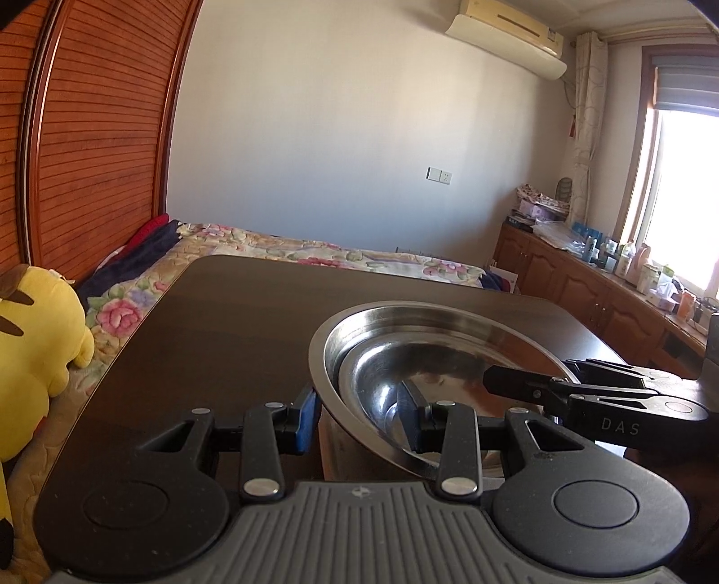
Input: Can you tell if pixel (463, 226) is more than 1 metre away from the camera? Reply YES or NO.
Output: YES
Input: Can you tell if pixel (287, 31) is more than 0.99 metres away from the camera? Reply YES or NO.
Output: YES
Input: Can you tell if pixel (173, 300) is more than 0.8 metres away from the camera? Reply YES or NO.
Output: NO
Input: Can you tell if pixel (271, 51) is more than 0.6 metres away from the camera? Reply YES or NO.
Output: YES
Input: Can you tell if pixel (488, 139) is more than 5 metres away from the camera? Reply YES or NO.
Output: NO
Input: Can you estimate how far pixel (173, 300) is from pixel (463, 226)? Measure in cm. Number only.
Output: 224.3
